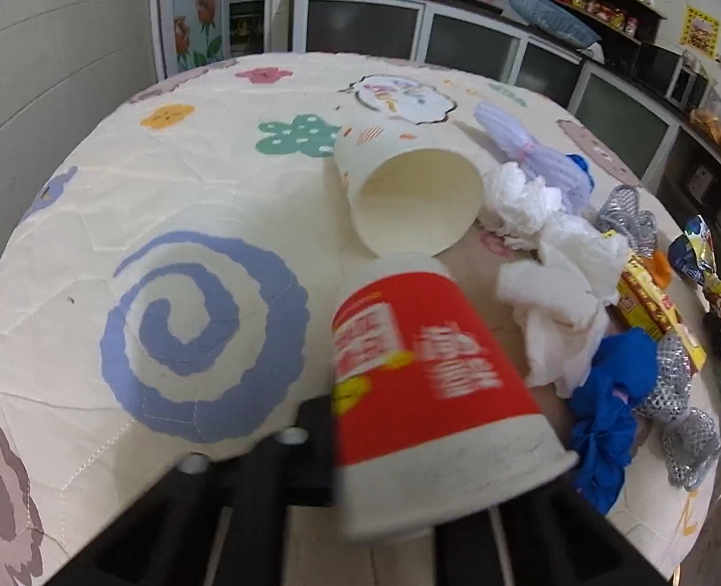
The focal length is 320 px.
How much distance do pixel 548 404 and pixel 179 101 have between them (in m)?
0.45

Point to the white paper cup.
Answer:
[412, 200]

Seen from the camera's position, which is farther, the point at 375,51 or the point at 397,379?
the point at 375,51

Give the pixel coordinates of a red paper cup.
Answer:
(424, 357)

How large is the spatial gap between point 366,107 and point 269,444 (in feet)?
1.16

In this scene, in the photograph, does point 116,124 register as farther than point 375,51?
No

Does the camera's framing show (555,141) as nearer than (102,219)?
No

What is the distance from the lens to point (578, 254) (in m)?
0.15

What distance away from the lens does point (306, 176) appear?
216 mm

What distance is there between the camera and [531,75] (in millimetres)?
1120

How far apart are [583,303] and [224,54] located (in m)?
2.53

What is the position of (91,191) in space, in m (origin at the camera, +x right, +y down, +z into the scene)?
(-0.214, -0.082, 0.180)

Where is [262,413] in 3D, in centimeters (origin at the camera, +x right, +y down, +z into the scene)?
(-3.9, 4.8, 11.7)

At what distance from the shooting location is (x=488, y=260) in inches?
7.40

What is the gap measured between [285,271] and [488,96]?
19.79 inches

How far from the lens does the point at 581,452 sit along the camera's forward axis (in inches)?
3.88

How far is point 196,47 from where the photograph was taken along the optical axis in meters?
1.39

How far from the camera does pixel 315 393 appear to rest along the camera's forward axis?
125 millimetres

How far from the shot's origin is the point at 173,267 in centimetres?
15.2
